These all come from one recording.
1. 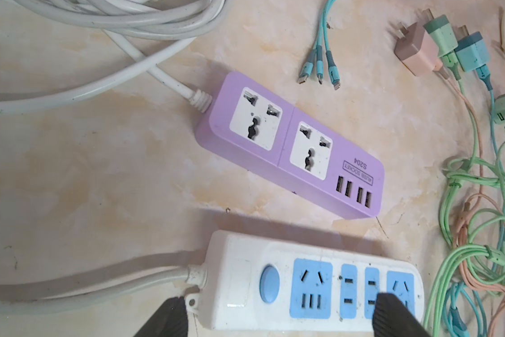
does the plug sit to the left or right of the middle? right
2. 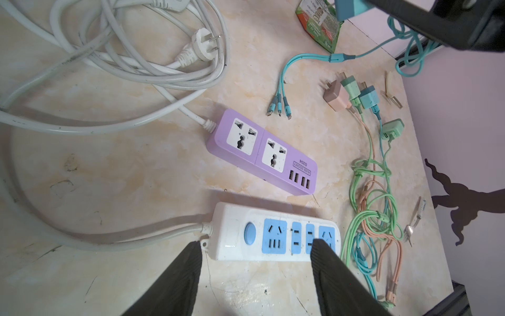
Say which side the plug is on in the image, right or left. right
